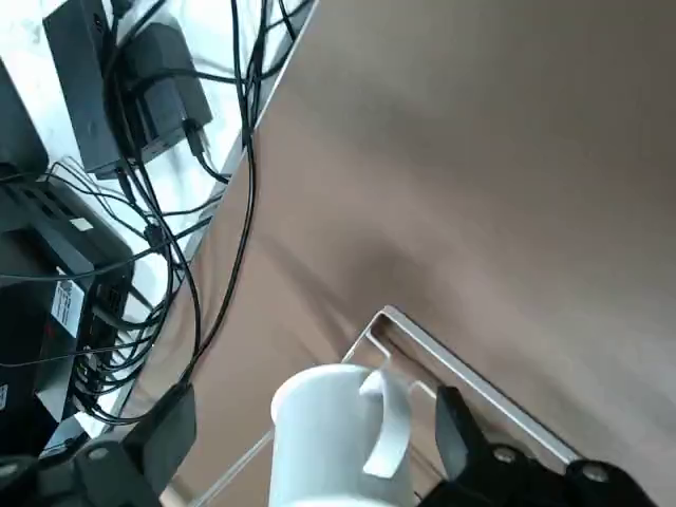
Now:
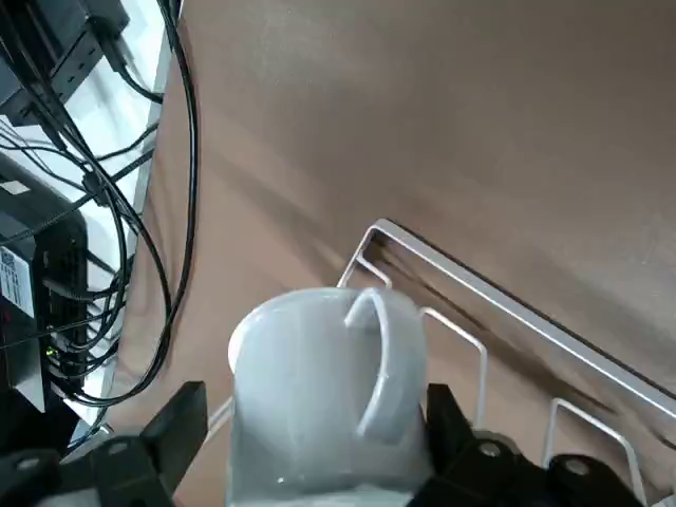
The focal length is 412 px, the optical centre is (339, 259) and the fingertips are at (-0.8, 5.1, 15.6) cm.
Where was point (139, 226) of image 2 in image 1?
[187, 273]
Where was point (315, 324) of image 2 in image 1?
[338, 392]
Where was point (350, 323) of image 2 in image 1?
[362, 393]
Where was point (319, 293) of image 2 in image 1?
[341, 368]
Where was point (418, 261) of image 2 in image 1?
[416, 344]
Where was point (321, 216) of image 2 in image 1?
[343, 294]
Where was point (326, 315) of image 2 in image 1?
[346, 386]
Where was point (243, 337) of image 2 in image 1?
[288, 399]
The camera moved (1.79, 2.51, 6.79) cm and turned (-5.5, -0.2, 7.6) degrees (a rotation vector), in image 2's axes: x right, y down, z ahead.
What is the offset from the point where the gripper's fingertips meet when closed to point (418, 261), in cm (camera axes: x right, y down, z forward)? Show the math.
Match in image 1: (416, 344)
Lens distortion: small
With the camera's turn undone = (416, 344) rotated by (5.5, 0.2, -7.6) degrees = (424, 293)
Shift in y = 293 - 261 = 32 px
Pixels from centre = 293 - 259 = 34 px
Depth = (focal length × move down - pixels from centre × move ahead) / shift = (412 × 2.51 - 34 × 6.79) / 32 = (1034.12 - 230.86) / 32 = 803.26 / 32 = 25.1 cm
Right of the camera = (x - centre x) × depth / focal length = (418 - 339) × 25.1 / 412 = 4.8 cm
Down from the camera = (y - centre y) × depth / focal length = (261 - 259) × 25.1 / 412 = 0.1 cm
Offset = (right, down, depth) - fingertips = (4.8, 0.1, 25.1) - (-0.8, 5.1, 15.6) = (5.6, -5.0, 9.5) cm
Would the fingertips close on that exact spot? no
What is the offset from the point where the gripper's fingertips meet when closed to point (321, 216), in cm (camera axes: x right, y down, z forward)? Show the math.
Match in image 1: (343, 294)
Lens distortion: small
With the camera's turn undone = (343, 294) rotated by (5.5, 0.2, -7.6) degrees = (346, 254)
Shift in y = 254 - 216 = 38 px
Pixels from centre = 254 - 259 = -5 px
Depth = (focal length × move down - pixels from centre × move ahead) / shift = (412 × 2.51 - (-5) × 6.79) / 38 = (1034.12 - (-33.95)) / 38 = 1068.07 / 38 = 28.1 cm
Right of the camera = (x - centre x) × depth / focal length = (321 - 339) × 28.1 / 412 = -1.2 cm
Down from the camera = (y - centre y) × depth / focal length = (216 - 259) × 28.1 / 412 = -2.9 cm
Offset = (right, down, depth) - fingertips = (-1.2, -2.9, 28.1) - (-0.8, 5.1, 15.6) = (-0.4, -8.0, 12.5) cm
Would the fingertips close on that exact spot? no
